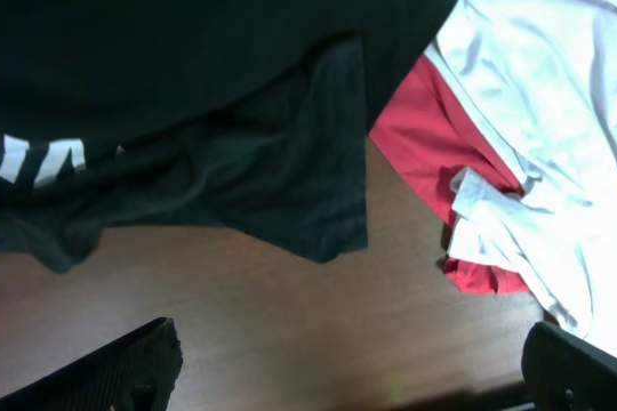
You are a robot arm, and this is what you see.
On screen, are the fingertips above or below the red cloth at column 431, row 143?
below

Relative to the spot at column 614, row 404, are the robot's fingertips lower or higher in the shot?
higher

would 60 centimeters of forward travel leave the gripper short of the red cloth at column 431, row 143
no

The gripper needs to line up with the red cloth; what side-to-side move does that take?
right 6.7 centimeters

